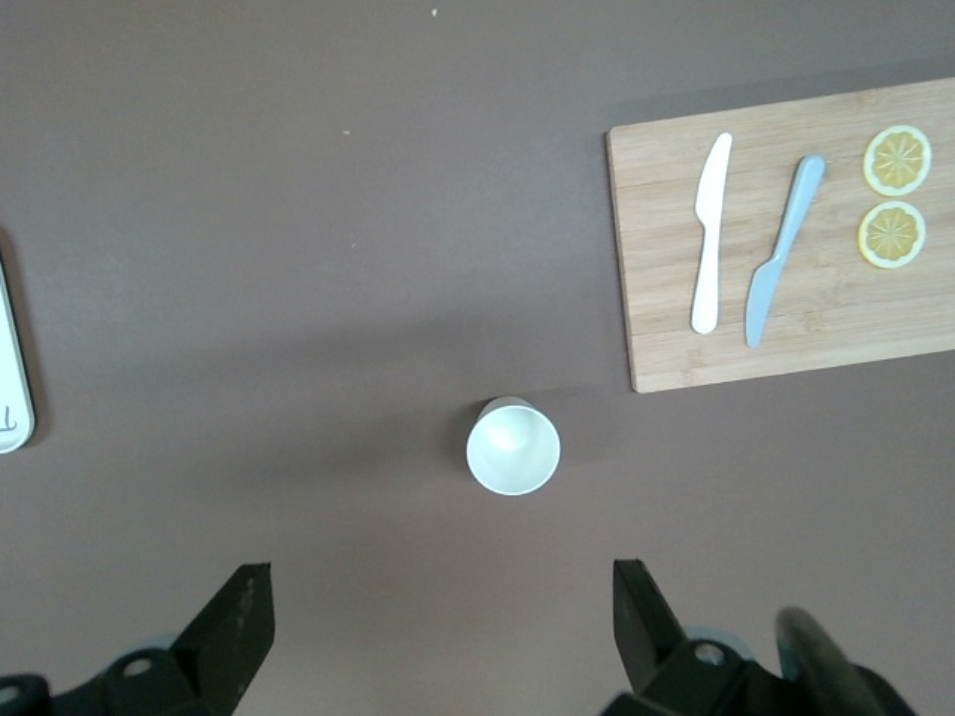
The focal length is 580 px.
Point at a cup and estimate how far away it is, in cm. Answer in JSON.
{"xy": [512, 443], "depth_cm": 52.7}
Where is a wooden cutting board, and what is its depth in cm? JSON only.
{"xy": [840, 312], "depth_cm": 52.2}
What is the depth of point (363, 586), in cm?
57.6
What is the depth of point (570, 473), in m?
0.560
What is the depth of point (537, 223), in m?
0.522
